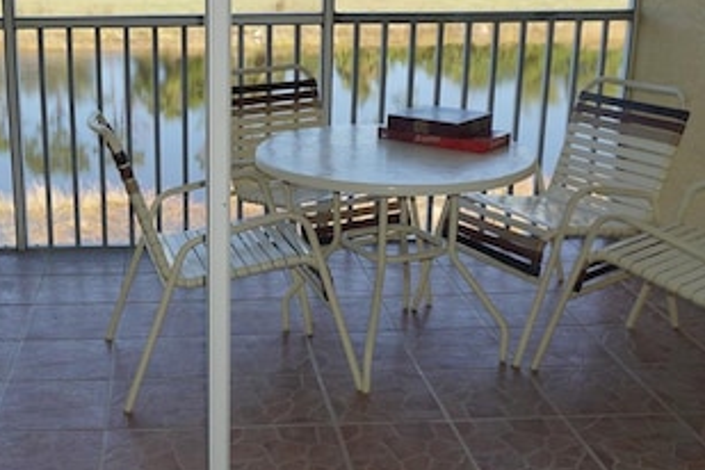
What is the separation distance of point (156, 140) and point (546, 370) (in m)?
2.07

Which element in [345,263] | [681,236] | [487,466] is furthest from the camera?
[345,263]

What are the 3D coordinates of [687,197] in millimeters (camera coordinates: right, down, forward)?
(1014, -120, 2993)

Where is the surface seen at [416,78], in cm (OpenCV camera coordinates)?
(27, -69, 408)

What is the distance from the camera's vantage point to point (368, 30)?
386 cm

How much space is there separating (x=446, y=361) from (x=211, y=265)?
1345 millimetres

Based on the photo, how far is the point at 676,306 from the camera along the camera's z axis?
3275 mm

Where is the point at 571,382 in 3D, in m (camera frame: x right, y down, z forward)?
(0.63, 0.43, 2.83)

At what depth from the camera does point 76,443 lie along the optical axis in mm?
2299

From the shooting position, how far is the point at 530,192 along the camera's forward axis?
351cm

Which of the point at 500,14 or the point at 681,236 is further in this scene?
the point at 500,14

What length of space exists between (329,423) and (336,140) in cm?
94

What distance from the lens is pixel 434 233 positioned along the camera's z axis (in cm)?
321

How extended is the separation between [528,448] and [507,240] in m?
0.70

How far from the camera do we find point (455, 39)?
13.2 feet

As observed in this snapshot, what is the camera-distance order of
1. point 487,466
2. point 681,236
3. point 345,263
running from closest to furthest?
point 487,466 → point 681,236 → point 345,263

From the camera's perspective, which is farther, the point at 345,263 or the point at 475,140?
the point at 345,263

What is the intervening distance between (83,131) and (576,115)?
82.5 inches

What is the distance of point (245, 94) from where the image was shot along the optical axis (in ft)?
10.6

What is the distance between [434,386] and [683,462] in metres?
0.66

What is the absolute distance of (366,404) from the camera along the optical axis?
2610 mm

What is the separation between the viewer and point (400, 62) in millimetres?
4035
